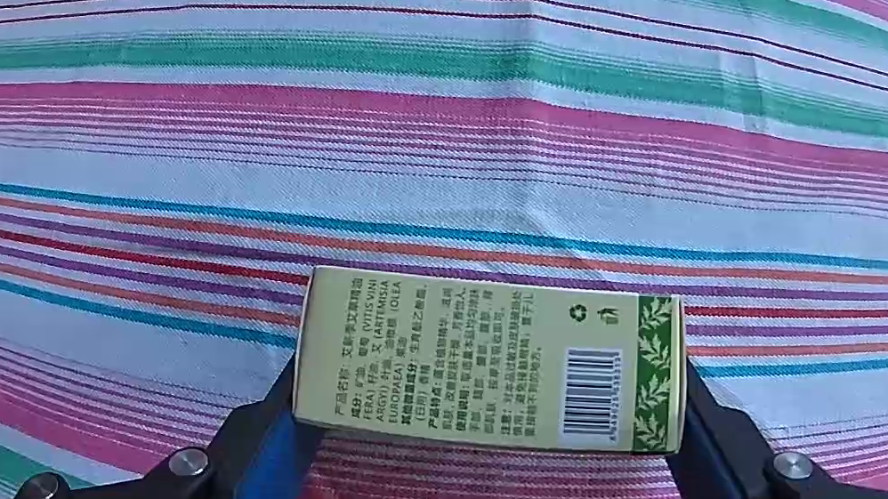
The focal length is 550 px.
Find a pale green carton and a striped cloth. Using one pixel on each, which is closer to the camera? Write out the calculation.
Pale green carton: pixel (488, 369), depth ≈ 9.3 cm
Striped cloth: pixel (502, 31), depth ≈ 15.8 cm
Compare the depths: 9.3 < 15.8
Closer: pale green carton
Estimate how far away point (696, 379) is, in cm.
9.6
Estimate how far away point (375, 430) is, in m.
0.089
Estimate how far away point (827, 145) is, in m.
0.153
